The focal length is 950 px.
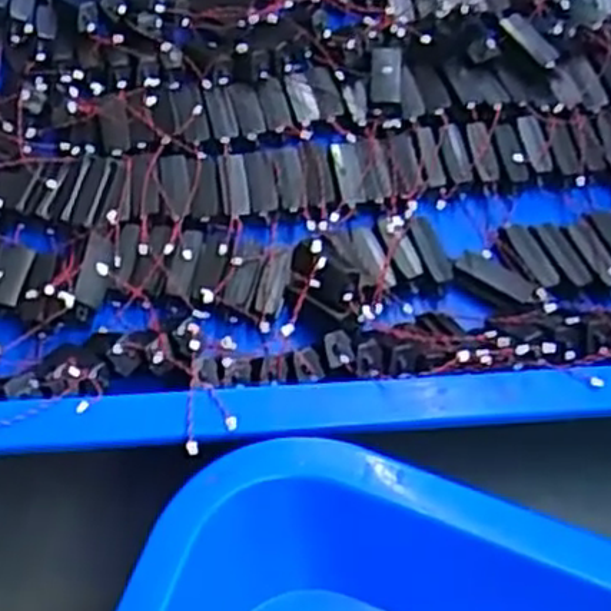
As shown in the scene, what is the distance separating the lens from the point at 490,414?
0.278 meters

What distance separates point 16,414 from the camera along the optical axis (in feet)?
0.856

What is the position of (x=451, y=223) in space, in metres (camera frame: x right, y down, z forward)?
(0.053, -0.031, 0.354)

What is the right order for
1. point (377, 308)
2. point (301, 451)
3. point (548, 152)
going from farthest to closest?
point (548, 152) > point (377, 308) > point (301, 451)

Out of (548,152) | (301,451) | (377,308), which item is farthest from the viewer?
(548,152)

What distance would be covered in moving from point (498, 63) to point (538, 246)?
0.282ft

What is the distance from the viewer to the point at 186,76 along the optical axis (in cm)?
36.9

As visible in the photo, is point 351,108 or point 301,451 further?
point 351,108

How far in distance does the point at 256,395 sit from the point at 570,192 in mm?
161

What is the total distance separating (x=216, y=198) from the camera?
0.339 meters

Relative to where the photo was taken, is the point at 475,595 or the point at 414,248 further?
the point at 414,248

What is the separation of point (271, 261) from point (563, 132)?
0.126 metres

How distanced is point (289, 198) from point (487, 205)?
0.250 ft

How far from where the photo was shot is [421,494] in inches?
10.39

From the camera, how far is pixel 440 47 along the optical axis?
381 mm

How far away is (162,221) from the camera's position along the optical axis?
334 millimetres

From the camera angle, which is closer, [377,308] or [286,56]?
[377,308]

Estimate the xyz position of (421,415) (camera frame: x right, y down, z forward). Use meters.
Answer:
(0.032, 0.031, 0.276)

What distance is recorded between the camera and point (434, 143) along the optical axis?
1.178 ft

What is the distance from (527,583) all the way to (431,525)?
0.030 meters

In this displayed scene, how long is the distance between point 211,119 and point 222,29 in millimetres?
45

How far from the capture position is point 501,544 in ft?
0.849

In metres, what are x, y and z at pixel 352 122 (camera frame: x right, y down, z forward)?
(0.018, -0.071, 0.364)
